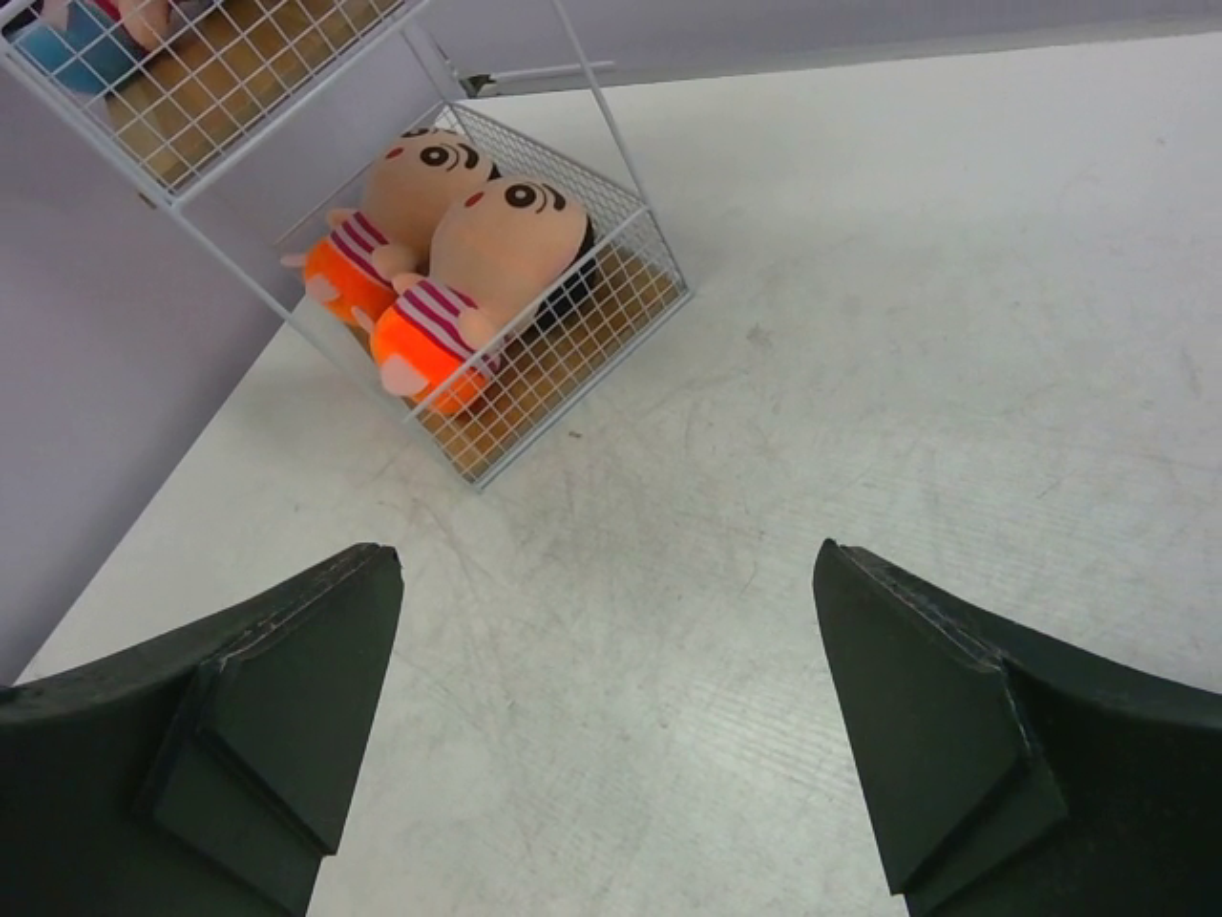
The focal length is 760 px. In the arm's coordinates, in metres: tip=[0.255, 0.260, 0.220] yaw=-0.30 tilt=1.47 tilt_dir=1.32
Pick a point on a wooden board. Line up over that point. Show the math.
Wooden board: pixel (252, 52)
Spot straight below the gripper: (830, 769)
Offset right in the image: about -0.136 m
Offset up in the image: about 0.232 m
Image right, in the arm's axes = (cos(yaw), sin(yaw)) = (cos(-0.30), sin(-0.30)) = (0.955, -0.296)
Image up, in the arm's axes = (-sin(yaw), cos(yaw)) = (0.296, 0.955)
Move = offset right * image right + offset up * image up = -0.136 * (0.955, -0.296) + 0.232 * (0.296, 0.955) = (-0.061, 0.262) m
Target = tip + move = (0.255, 0.260) + (-0.061, 0.262) = (0.194, 0.522) m
Distance to move = sqrt((-0.061)^2 + 0.262^2) = 0.269 m
Lined up to begin with (within 0.02 m)? 0.269 >= 0.02, so no
